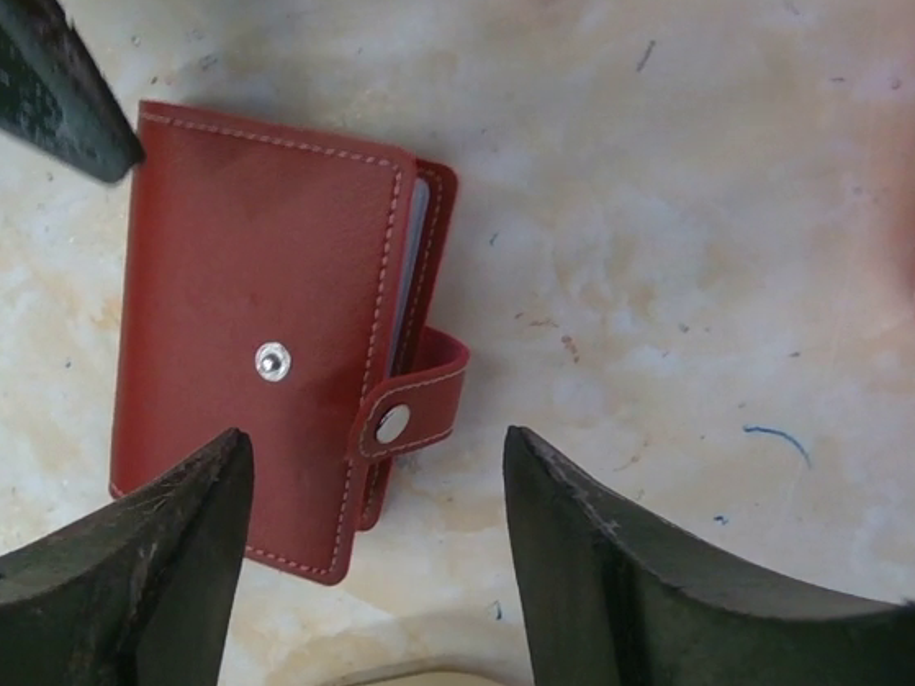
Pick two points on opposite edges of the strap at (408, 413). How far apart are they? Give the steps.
Physical size: about 3.8 cm
Opposite edges: (366, 464), (465, 346)
Size in pixels = sqrt((465 - 366)^2 + (464 - 346)^2) = 154 px
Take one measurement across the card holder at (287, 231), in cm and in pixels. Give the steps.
Physical size: about 10.4 cm
Opposite edges: (267, 562), (315, 131)
Size in pixels = sqrt((315 - 267)^2 + (562 - 131)^2) = 434 px
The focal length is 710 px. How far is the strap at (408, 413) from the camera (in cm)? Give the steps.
Depth = focal length * physical size / size in pixels = 710 * 3.8 / 154 = 17.5 cm
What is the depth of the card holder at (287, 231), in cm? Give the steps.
Depth = focal length * physical size / size in pixels = 710 * 10.4 / 434 = 17.0 cm
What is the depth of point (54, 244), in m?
0.194
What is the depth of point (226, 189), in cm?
15.8
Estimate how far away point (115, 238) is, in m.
0.191
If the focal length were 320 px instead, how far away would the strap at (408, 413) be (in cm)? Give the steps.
Depth = focal length * physical size / size in pixels = 320 * 3.8 / 154 = 7.9 cm
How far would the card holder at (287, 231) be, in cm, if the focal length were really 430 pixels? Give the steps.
Depth = focal length * physical size / size in pixels = 430 * 10.4 / 434 = 10.3 cm
